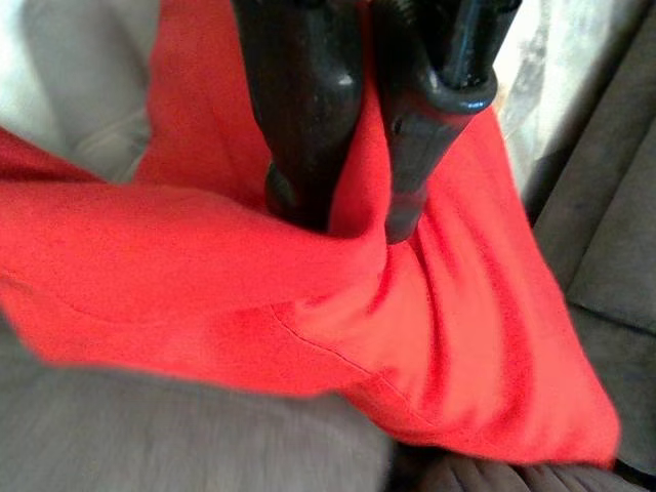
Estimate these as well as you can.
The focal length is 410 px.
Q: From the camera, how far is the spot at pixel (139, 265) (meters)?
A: 0.067 m
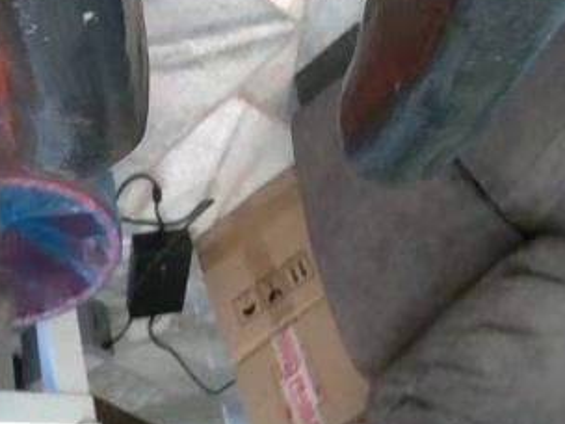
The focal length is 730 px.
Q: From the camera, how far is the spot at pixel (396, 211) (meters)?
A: 0.872 m
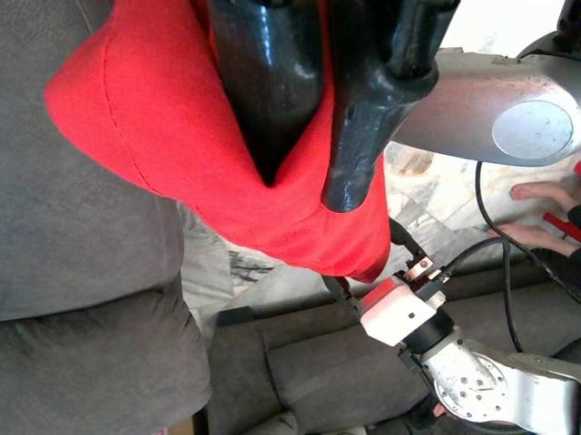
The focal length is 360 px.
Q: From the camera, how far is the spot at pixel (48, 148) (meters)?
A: 0.396 m
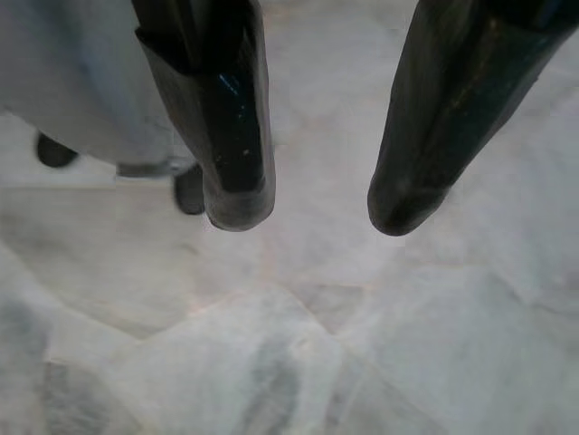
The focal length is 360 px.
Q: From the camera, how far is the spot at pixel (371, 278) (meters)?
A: 0.621 m
